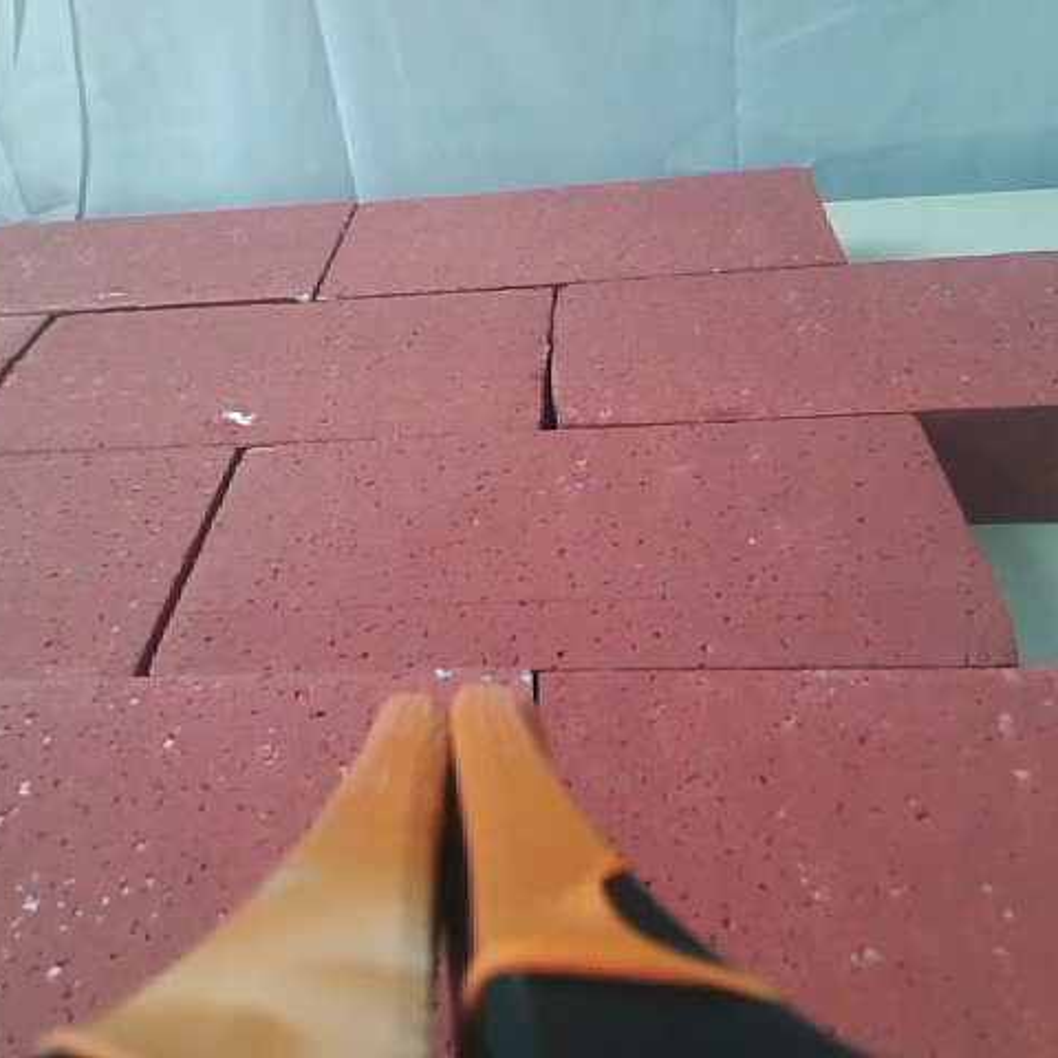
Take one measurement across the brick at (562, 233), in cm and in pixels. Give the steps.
True size ~ 23.2 cm
Endpoints: (339, 250), (823, 215)
Size in pixels = sqrt((823 - 339)**2 + (250 - 215)**2) = 485 px
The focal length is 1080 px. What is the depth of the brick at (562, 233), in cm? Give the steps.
Depth = focal length * true size / size in pixels = 1080 * 23.2 / 485 = 51.7 cm
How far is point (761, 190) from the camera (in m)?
0.54
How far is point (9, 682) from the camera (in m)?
0.31
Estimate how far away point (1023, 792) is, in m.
0.25
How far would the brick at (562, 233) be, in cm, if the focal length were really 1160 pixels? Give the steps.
Depth = focal length * true size / size in pixels = 1160 * 23.2 / 485 = 55.5 cm
